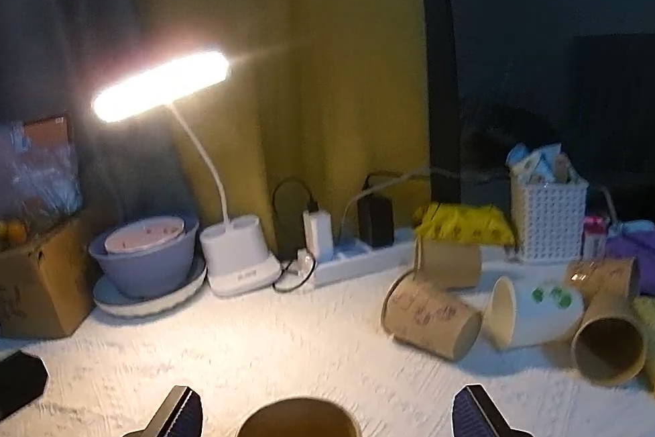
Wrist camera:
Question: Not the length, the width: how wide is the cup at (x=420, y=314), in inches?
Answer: 2.3

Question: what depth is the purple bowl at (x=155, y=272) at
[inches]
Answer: 20.3

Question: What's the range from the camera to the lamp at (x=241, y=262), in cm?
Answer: 58.5

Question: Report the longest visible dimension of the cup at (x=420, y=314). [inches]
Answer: 3.8

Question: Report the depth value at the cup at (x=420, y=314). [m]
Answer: 0.380

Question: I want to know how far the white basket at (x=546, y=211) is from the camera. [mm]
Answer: 496

